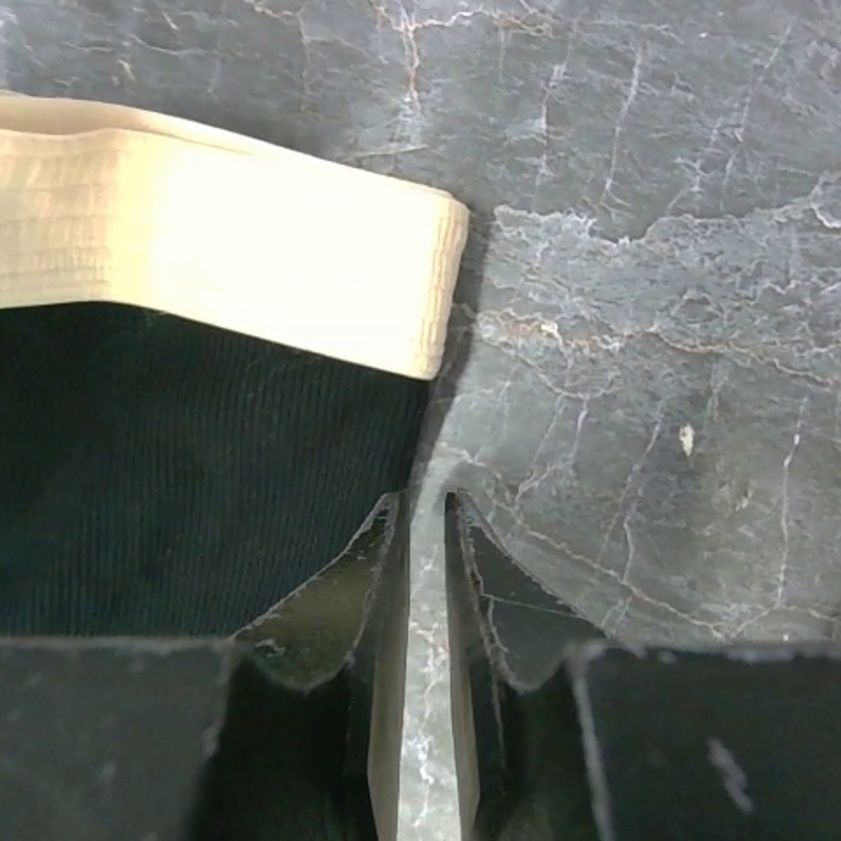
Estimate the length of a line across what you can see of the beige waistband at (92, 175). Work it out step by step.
Physical size ≈ 3.7 cm
Edges: (75, 300), (103, 104)
Size in the image = √((103 - 75)² + (300 - 104)²) = 198 px
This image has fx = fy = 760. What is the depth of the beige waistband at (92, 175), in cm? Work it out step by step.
Distance = focal length · physical size / size in the image = 760 · 3.7 / 198 = 14.2 cm
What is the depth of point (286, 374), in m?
0.16
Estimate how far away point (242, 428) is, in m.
0.17
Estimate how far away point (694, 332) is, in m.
0.15
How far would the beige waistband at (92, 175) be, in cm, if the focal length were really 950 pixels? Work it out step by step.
Distance = focal length · physical size / size in the image = 950 · 3.7 / 198 = 17.8 cm
